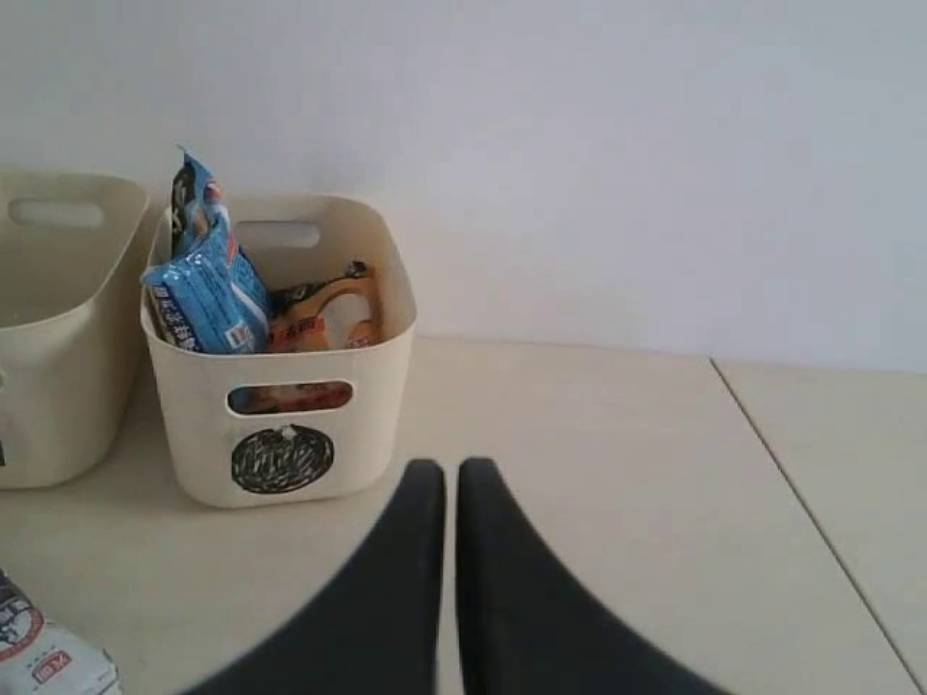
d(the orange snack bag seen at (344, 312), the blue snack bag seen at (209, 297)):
127 millimetres
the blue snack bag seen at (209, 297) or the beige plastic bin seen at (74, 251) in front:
The blue snack bag
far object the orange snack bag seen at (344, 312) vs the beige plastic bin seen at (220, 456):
The orange snack bag
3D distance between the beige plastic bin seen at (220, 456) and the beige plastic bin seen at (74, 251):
300 millimetres
